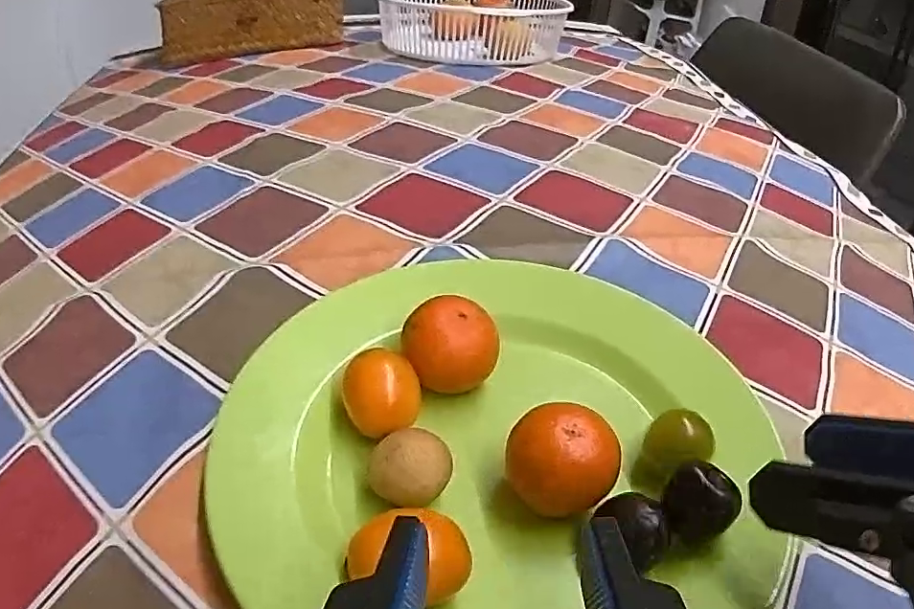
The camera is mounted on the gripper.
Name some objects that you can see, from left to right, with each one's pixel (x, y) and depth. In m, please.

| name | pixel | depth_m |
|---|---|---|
| orange cherry tomato | [380, 391] | 0.212 |
| orange cherry tomato | [449, 560] | 0.171 |
| dark purple grape | [641, 521] | 0.185 |
| dark purple grape | [699, 502] | 0.188 |
| black chair | [845, 117] | 0.533 |

